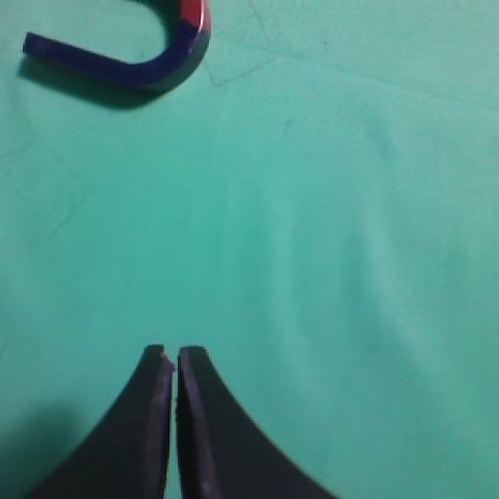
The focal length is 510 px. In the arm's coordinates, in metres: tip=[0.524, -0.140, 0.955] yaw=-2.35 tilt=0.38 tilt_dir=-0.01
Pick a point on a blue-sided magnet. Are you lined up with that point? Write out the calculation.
Blue-sided magnet: at (135, 74)
Going straight down, the gripper lands at: (240, 236)
Gap right in the image ≈ -0.053 m
Gap up in the image ≈ 0.080 m
Image right, in the arm's axes = (cos(yaw), sin(yaw)) = (cos(-2.35), sin(-2.35)) = (-0.703, -0.711)
Image up, in the arm's axes = (-sin(yaw), cos(yaw)) = (0.711, -0.703)
Move = gap right × image right + gap up × image up = -0.053 × (-0.703, -0.711) + 0.080 × (0.711, -0.703) = (0.094, -0.019) m
New position = tip + move = (0.524, -0.140) + (0.094, -0.019) = (0.618, -0.159) m
Distance to move = √(0.094² + (-0.019)²) = 0.096 m
Lined up (within 0.02 m)? 0.096 ≥ 0.02, so no
